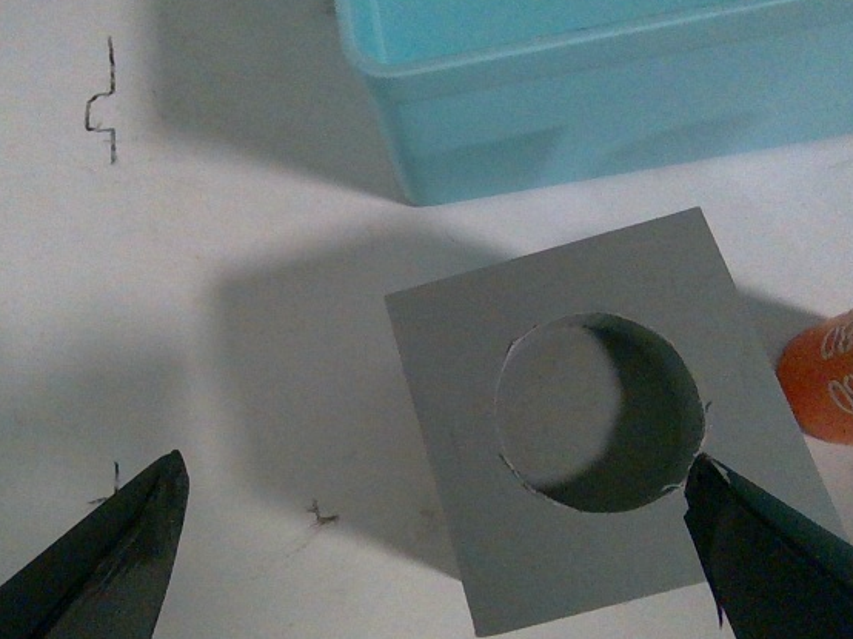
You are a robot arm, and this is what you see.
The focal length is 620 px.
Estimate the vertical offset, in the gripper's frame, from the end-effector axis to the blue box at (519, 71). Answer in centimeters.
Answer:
Go 4.8 centimeters up.
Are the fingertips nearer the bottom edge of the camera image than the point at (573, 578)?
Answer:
No.
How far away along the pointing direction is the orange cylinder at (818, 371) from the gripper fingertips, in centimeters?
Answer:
Close to 8.8 centimeters.
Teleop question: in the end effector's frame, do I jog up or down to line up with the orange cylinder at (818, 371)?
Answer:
You'd move down.
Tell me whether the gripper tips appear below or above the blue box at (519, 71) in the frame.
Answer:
The gripper tips appear below the blue box at (519, 71) in the frame.
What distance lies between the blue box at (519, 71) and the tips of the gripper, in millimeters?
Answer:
The gap is 115 millimeters.
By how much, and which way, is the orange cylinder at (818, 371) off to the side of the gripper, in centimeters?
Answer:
From here, 13.8 centimeters to the right.
